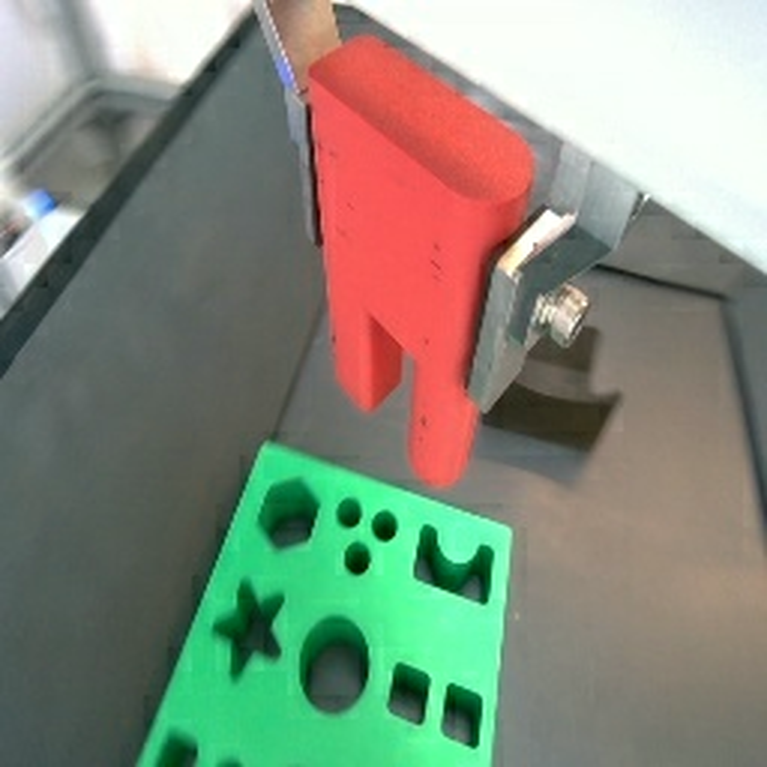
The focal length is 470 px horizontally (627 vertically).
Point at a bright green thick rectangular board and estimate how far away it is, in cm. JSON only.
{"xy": [316, 555], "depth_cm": 38.5}
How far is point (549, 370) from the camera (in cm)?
53.1
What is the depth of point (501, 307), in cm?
11.4
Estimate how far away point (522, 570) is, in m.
0.431
